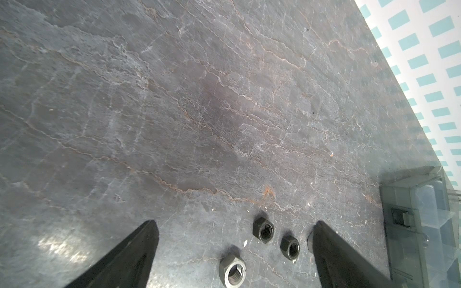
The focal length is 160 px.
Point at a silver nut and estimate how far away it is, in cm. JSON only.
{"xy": [233, 267], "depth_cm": 16.4}
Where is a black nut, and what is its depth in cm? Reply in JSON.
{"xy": [263, 227], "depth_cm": 18.5}
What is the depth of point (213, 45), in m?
0.182
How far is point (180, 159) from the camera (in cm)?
15.4
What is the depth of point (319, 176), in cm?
24.3
